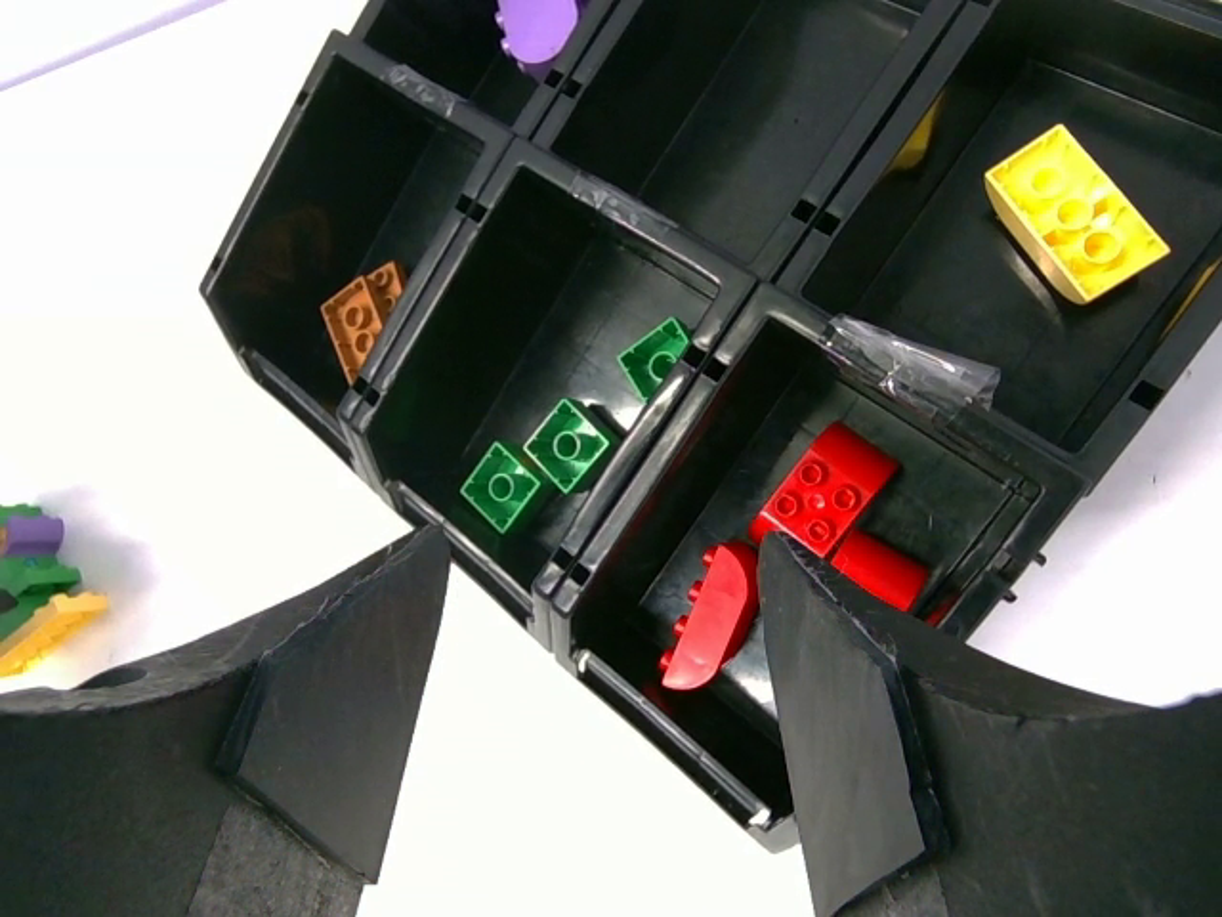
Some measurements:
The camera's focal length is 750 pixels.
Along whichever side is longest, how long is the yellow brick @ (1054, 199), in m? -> I'd guess 0.064 m.
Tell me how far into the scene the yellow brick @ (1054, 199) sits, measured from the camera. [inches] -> It's about 11.1 in away.
